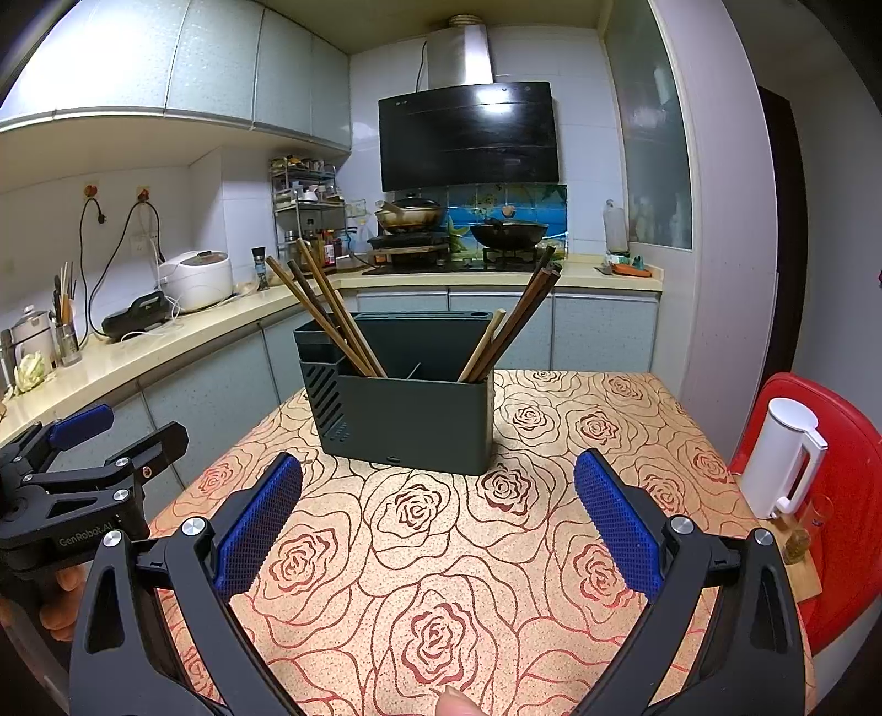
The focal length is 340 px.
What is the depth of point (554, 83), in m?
1.187
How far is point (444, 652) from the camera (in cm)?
17.0
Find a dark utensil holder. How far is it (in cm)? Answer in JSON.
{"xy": [420, 418], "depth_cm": 34.5}
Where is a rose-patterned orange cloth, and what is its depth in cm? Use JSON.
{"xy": [399, 582], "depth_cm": 23.2}
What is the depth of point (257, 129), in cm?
94.9
